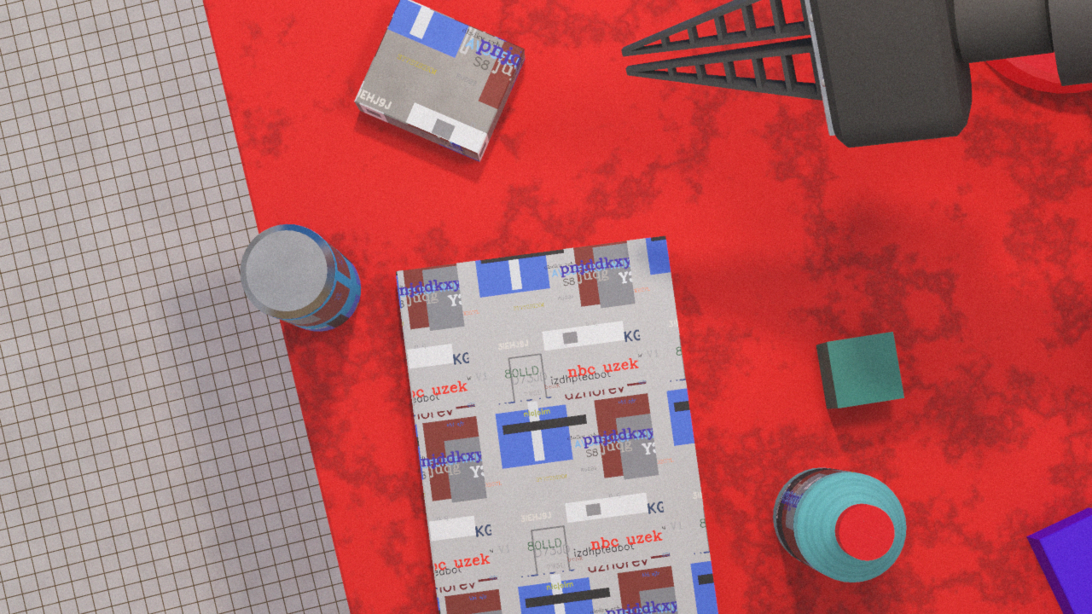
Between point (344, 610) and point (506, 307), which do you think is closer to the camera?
point (506, 307)

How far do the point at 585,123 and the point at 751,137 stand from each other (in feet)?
0.348

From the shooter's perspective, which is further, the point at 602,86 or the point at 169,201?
the point at 169,201

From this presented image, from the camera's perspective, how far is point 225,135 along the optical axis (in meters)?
1.700

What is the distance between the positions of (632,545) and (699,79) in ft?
1.007

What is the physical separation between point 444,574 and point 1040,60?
48.5cm

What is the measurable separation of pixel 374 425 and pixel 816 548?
291 mm

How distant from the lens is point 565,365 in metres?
1.015

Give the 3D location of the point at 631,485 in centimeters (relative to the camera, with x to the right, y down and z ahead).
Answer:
(5.3, 11.0, 101.0)

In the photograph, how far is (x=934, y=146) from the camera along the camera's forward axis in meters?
1.046

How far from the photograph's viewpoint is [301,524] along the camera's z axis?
1.672m

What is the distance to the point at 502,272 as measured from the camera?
40.12 inches

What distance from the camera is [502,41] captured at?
1020mm

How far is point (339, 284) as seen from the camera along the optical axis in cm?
93.5

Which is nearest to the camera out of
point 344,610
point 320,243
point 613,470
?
point 320,243

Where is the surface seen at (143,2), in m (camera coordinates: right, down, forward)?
(-0.419, -0.317, 1.709)

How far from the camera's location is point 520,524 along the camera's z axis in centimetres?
100.8
